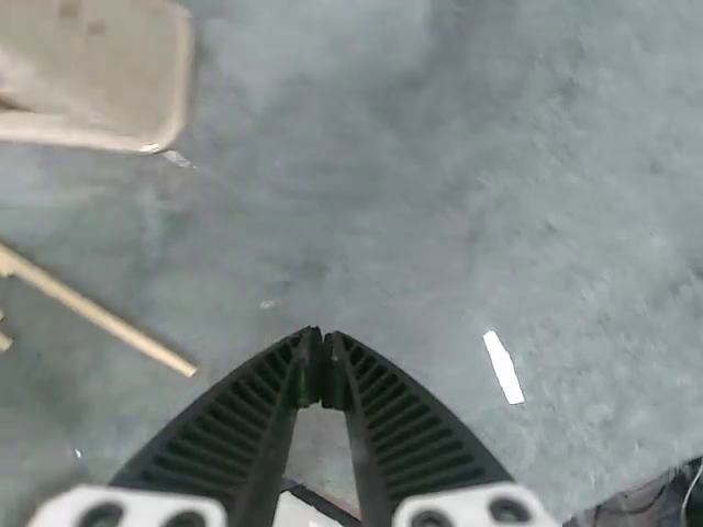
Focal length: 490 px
Report the depth value at the spot at pixel 467,333. Round it.
11 in.
Please give distance of the spot at pixel 544,328 from the spot at pixel 244,88. Round it.
8 in.
What's the distance from my viewpoint to the spot at pixel 291,125? Round it.
10 in.
How far does the small white scrap at pixel 502,367 lie from the point of view of this shot? Round it.
11 in.
